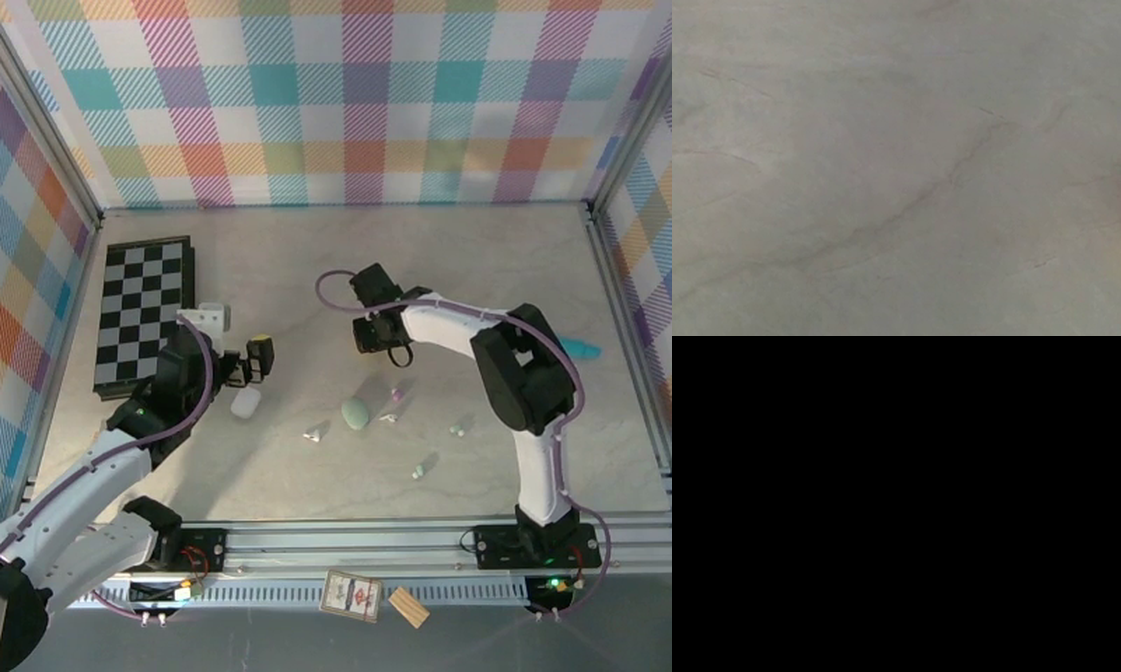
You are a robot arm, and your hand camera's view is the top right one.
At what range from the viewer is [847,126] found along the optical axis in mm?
341

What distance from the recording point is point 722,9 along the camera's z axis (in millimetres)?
382

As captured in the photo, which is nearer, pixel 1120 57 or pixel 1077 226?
pixel 1077 226

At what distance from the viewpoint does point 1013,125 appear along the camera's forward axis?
0.366 m

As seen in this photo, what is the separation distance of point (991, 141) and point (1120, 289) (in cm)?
12.0

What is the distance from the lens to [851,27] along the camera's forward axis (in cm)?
39.5

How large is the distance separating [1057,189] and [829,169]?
146mm

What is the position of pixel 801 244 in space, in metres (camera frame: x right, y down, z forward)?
(-0.052, 0.042, 0.289)

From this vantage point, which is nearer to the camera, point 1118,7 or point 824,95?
point 824,95

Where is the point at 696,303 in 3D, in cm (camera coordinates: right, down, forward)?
(-10.0, 6.8, 26.1)

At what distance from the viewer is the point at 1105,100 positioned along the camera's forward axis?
0.395 m

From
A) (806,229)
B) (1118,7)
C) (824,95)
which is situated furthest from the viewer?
(1118,7)

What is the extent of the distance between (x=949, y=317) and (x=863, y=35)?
21.7cm

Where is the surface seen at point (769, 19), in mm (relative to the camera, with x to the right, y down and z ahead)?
(-94, -110, 385)

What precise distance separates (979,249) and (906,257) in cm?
4.4

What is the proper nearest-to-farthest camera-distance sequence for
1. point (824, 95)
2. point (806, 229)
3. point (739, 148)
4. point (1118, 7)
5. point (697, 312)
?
point (697, 312), point (806, 229), point (739, 148), point (824, 95), point (1118, 7)

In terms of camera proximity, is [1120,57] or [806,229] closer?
[806,229]

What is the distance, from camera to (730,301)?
265mm

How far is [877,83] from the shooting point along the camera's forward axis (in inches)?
14.42

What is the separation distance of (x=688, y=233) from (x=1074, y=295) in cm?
21.7

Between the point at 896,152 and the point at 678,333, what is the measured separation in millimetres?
162

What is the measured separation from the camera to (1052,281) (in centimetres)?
30.3

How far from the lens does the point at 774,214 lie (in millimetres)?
296
